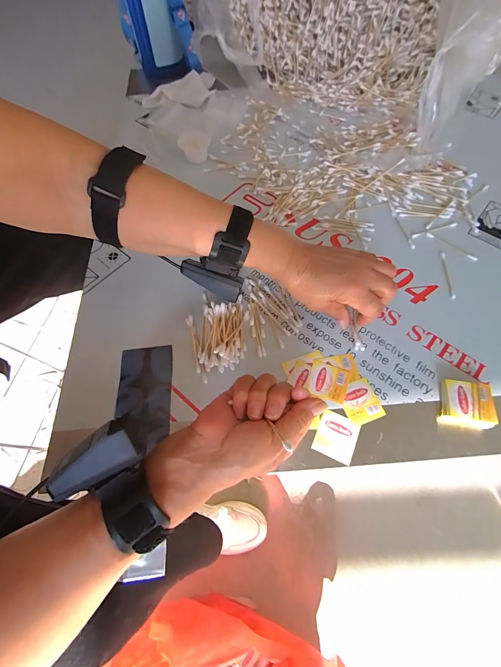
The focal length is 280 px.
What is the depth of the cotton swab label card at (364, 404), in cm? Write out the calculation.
Opposite edges: (350, 382), (371, 421)
Real size ≈ 4.7 cm
Size in pixels = √((371 - 350)² + (421 - 382)²) = 44 px
Distance = focal length · real size / size in pixels = 280 · 4.7 / 44 = 29.9 cm
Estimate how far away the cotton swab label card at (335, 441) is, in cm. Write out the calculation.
Opposite edges: (344, 416), (329, 458)
Real size ≈ 4.6 cm
Size in pixels = √((344 - 329)² + (458 - 416)²) = 45 px
Distance = focal length · real size / size in pixels = 280 · 4.6 / 45 = 28.6 cm
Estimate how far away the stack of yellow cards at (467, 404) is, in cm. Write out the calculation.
Opposite edges: (436, 417), (498, 417)
Real size ≈ 6.4 cm
Size in pixels = 498 - 436 = 62 px
Distance = focal length · real size / size in pixels = 280 · 6.4 / 62 = 28.9 cm
